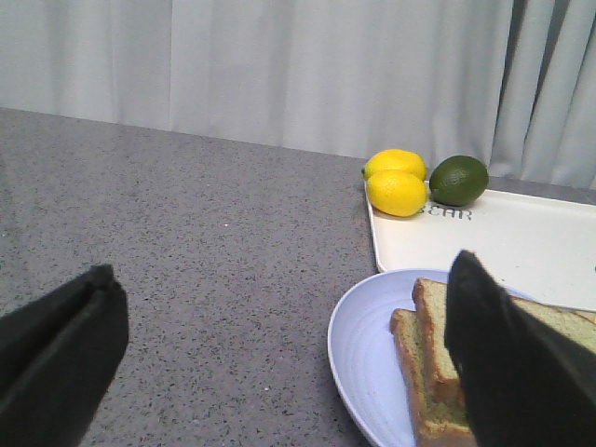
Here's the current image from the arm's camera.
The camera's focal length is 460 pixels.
Tell me the distance from the camera to the point at (142, 302). Answer in m. about 0.377 m
Please report the distance between the lens and the point at (562, 210). Answer in m. about 0.653 m
Of the point at (10, 166) and the point at (291, 59), which one is farther from the camera? the point at (291, 59)
camera to the point at (393, 158) distance pls
Answer in m. about 0.593 m
How much distance separates the camera from the point at (297, 90) (m)? about 0.713 m
